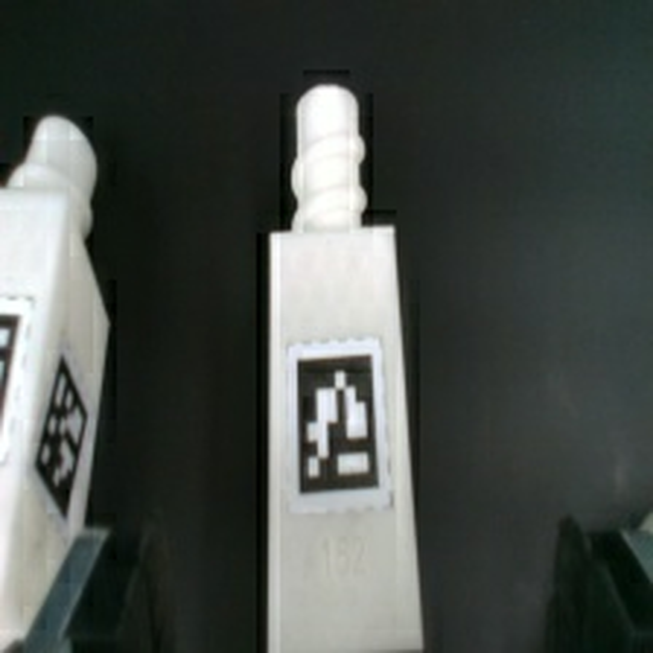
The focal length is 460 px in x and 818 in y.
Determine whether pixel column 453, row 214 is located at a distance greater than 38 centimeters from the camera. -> no
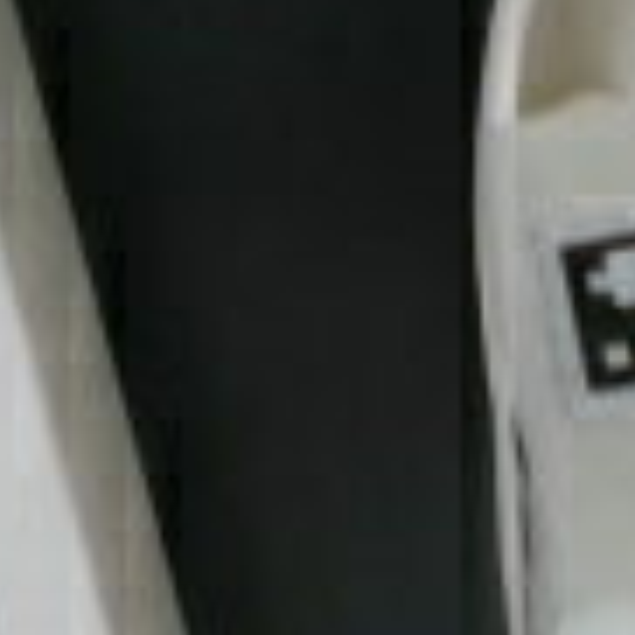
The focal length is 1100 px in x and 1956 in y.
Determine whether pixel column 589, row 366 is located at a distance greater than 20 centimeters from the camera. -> no
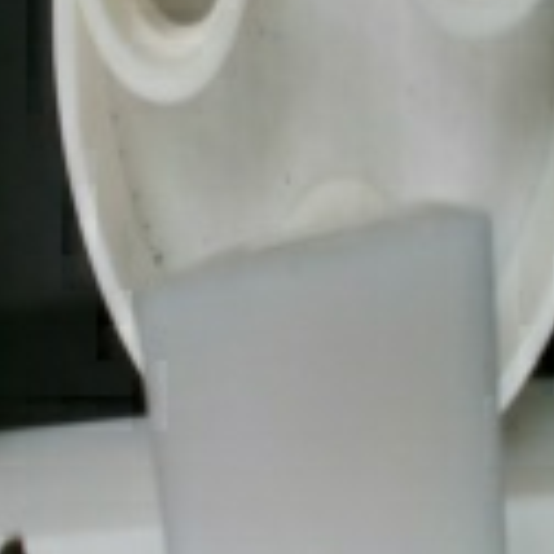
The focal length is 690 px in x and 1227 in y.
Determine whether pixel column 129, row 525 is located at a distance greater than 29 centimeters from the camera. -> no
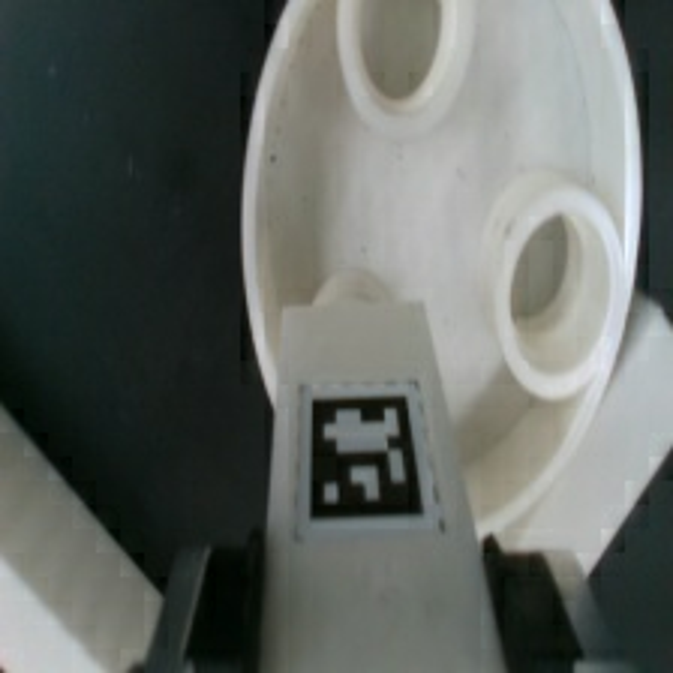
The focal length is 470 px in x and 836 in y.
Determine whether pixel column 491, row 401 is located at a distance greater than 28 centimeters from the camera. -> no
